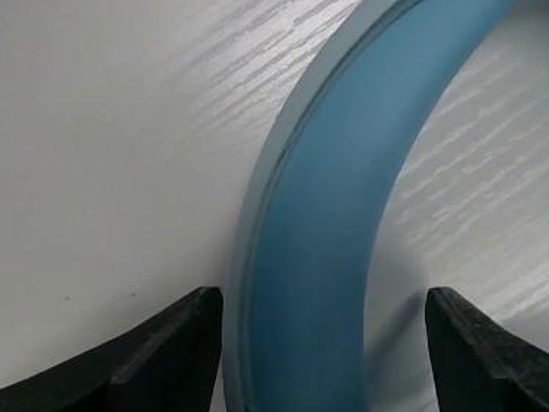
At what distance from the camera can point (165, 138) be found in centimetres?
14.7

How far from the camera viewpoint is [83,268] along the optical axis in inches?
5.89

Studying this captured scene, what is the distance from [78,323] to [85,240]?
2.2 cm

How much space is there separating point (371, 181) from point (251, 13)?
55 millimetres

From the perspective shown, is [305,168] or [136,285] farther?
[136,285]

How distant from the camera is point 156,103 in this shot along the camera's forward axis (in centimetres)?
14.6

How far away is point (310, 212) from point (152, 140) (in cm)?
5.1

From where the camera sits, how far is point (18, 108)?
0.147m

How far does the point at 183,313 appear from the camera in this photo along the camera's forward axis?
0.123 m

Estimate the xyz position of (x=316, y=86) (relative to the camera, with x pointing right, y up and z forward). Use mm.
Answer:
(9, 25, 120)

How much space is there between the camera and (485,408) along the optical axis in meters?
0.082

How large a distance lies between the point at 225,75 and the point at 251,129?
0.048ft

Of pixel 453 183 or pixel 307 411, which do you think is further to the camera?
pixel 453 183

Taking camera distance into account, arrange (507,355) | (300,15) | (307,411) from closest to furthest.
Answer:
(507,355) < (307,411) < (300,15)

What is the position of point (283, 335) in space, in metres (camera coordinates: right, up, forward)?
(0.002, -0.027, 0.117)

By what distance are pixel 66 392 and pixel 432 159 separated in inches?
3.98

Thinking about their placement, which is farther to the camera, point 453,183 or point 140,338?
point 453,183

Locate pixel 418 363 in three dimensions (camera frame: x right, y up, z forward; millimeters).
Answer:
(39, -42, 149)

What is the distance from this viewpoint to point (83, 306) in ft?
0.494

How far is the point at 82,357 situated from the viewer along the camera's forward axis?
0.327 ft

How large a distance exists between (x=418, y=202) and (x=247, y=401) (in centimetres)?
6.6

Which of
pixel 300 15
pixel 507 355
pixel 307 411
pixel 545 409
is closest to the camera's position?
pixel 545 409

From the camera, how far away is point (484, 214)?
145 mm
